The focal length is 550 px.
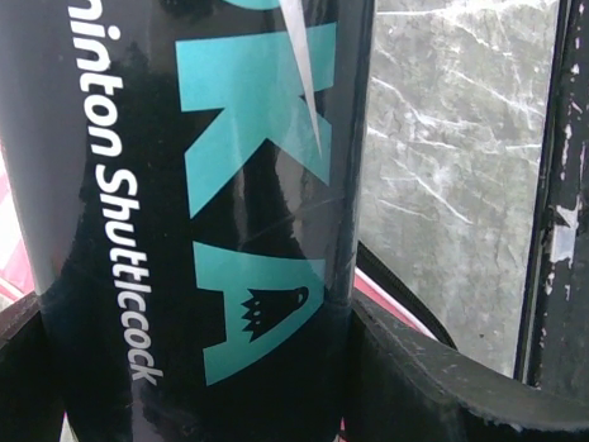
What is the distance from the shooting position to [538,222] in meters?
0.300

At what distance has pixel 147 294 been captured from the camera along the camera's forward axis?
0.085 metres

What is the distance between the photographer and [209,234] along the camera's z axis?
8.2 cm

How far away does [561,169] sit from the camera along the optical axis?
307 millimetres

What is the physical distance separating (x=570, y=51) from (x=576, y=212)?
9.3 cm

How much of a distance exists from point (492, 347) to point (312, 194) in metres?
0.230

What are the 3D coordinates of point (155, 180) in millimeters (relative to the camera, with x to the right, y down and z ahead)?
(-20, -6, 77)

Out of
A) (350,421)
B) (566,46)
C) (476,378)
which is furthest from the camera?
(566,46)

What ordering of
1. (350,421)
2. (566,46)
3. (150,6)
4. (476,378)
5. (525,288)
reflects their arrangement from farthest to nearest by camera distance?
(566,46), (525,288), (350,421), (476,378), (150,6)

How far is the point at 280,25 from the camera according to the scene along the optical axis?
0.073 meters

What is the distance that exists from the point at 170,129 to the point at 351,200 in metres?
0.037

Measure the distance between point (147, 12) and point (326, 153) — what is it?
3.4cm

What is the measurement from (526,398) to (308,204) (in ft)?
0.137

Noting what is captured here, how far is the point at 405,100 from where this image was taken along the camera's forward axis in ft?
1.061

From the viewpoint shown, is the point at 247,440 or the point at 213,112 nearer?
the point at 213,112

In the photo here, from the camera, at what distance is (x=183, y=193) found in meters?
0.078

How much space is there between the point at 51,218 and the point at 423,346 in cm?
6.9

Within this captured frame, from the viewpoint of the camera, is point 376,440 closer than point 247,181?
No

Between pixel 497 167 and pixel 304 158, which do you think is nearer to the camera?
pixel 304 158

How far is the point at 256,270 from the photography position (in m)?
0.087

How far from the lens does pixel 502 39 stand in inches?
12.96

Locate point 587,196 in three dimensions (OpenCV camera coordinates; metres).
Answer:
(0.150, -0.012, 0.302)

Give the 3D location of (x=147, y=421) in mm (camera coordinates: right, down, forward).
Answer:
(-27, 37, 99)
